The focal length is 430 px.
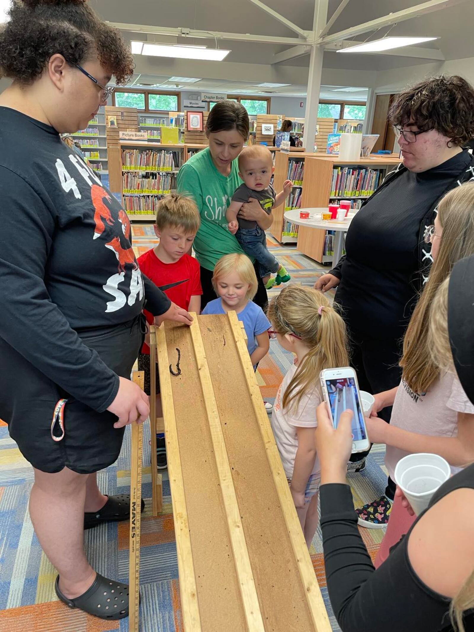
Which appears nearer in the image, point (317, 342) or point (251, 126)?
point (317, 342)

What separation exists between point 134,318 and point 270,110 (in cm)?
1789

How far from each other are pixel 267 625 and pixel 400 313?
4.14ft

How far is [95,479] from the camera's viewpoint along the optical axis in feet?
6.39

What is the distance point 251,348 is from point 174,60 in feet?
38.3

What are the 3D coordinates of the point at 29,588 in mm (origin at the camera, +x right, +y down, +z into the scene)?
(-815, 1071, 1681)

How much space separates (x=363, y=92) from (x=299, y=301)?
16.5 meters

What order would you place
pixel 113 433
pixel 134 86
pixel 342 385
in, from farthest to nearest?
pixel 134 86 > pixel 113 433 > pixel 342 385

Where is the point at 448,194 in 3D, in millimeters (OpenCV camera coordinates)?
(607, -350, 1230)

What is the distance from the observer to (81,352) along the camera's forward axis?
1075 millimetres

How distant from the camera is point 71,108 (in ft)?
3.54

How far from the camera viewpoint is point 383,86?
42.0 feet

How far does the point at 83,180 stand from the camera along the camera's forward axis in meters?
1.13

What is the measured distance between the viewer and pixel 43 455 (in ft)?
3.97

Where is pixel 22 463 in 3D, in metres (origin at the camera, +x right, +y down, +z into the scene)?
(-1.16, 0.80, 2.31)

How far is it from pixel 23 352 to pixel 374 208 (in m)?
1.52

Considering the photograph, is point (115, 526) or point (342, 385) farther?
point (115, 526)

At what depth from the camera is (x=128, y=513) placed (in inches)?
78.3

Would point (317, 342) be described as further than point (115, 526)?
No

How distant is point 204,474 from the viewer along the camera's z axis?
4.20 ft

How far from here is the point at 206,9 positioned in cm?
923

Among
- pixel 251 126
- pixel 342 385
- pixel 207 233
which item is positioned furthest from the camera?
pixel 251 126

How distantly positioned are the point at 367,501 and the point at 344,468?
4.92ft
